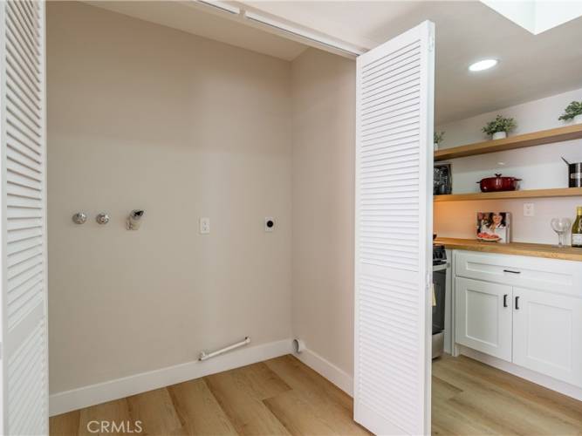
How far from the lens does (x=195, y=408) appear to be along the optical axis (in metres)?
2.03

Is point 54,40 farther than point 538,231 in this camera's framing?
No

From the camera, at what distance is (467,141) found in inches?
135

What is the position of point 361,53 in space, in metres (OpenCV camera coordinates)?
(0.41, -0.96, 1.96)

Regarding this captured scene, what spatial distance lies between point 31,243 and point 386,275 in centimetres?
156

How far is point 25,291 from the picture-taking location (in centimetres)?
99

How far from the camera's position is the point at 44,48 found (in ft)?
3.93

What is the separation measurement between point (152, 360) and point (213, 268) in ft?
2.47

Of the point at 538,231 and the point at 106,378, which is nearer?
the point at 106,378

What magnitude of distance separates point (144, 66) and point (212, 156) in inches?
29.4

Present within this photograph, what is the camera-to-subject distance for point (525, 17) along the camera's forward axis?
1811 mm

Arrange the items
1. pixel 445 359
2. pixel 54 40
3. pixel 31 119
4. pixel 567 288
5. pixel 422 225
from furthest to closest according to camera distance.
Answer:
pixel 445 359
pixel 567 288
pixel 54 40
pixel 422 225
pixel 31 119

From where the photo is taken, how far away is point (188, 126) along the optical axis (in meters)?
2.37

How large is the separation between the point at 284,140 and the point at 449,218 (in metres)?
1.99

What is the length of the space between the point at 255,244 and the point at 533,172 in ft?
8.08

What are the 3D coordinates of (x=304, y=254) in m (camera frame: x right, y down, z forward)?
(0.11, 0.30, 2.73)

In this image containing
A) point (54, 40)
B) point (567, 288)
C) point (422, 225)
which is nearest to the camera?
point (422, 225)

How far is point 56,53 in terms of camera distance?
6.27 ft

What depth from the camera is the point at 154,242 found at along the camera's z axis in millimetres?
2245

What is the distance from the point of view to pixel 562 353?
228 centimetres

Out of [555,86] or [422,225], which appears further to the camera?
[555,86]

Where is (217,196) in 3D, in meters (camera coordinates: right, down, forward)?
(-0.56, -0.16, 2.50)

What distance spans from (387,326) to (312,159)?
139cm
